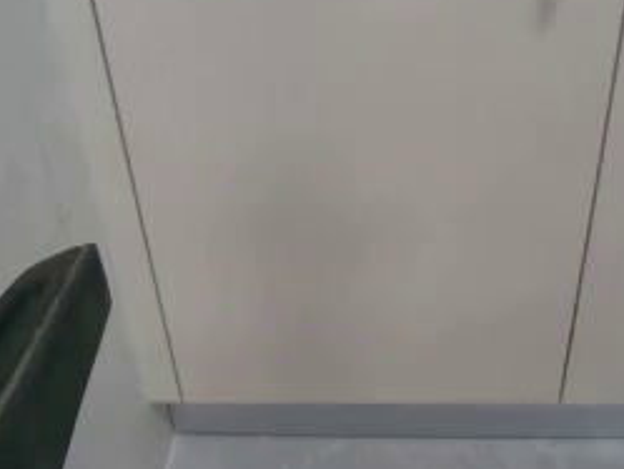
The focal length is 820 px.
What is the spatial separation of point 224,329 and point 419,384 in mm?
209

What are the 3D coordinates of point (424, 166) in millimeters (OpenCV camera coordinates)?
(94, -55, 698)

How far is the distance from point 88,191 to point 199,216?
0.096m

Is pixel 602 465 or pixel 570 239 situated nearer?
pixel 570 239

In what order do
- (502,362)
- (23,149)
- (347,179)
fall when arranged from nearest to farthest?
1. (23,149)
2. (347,179)
3. (502,362)

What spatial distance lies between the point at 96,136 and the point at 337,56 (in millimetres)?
214

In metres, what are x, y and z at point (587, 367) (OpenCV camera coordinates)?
(0.280, 0.137, 0.812)

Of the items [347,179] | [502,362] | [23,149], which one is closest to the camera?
[23,149]

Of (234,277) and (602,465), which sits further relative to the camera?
(602,465)

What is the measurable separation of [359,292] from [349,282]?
0.61 inches

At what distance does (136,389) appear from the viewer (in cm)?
83.1

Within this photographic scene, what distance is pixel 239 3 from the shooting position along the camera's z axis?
25.00 inches

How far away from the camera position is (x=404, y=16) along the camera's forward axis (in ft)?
2.070

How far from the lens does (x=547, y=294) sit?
76.6cm

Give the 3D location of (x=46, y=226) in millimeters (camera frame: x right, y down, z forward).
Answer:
(-207, -4, 644)

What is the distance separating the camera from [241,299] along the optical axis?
30.81 inches

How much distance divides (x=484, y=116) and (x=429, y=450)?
1.422 feet

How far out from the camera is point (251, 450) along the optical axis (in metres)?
0.942

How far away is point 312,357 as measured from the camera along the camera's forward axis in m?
0.818

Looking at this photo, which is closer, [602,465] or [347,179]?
[347,179]

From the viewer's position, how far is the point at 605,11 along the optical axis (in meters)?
0.620

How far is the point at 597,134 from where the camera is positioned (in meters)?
0.673

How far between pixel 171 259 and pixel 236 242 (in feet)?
0.213
